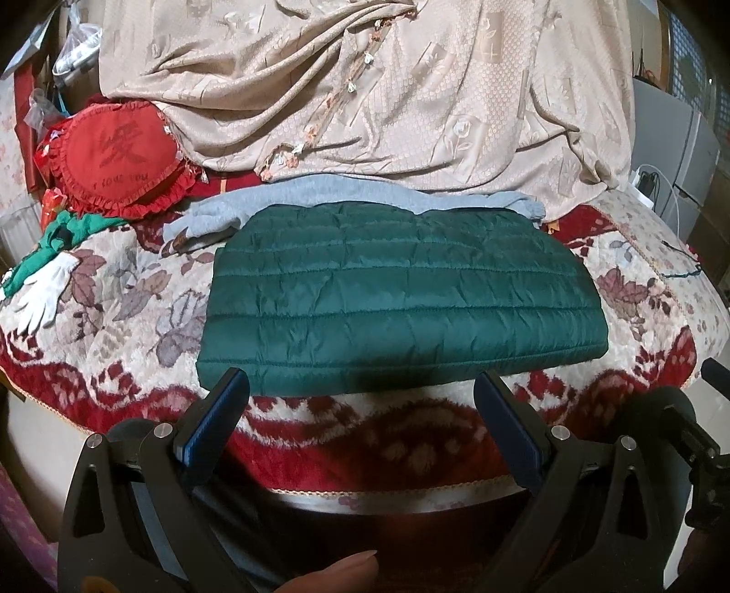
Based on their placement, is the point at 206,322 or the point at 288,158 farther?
the point at 288,158

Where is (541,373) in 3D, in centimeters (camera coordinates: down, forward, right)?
(8.7, 27.1, 20.9)

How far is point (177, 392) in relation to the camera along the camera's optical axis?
24.5 centimetres

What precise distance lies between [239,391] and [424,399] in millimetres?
203

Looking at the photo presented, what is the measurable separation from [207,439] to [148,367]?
0.947ft

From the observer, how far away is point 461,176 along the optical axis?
1.806ft

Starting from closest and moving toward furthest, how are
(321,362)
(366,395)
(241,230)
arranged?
(321,362) → (366,395) → (241,230)

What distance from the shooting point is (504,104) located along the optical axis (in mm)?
452

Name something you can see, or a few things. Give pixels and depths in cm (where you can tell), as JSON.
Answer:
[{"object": "red frilled cushion", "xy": [119, 160]}, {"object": "green cloth", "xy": [69, 233]}, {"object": "beige patterned curtain cloth", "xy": [365, 91], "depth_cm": 50.8}, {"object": "dark green quilted jacket", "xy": [402, 297], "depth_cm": 22.9}, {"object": "grey garment", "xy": [286, 190], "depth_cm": 51.4}, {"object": "white glove", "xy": [46, 292]}]

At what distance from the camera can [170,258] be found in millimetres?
435

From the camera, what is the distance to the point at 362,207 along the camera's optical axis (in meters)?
0.362

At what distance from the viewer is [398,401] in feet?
0.849

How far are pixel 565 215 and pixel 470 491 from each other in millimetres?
646

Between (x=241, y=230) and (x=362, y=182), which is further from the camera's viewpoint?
(x=362, y=182)

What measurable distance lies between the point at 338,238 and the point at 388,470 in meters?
0.240

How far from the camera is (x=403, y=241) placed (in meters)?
0.282

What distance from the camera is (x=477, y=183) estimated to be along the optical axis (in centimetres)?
54.9

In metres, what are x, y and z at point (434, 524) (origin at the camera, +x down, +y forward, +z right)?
(0.237, 0.218, 0.076)
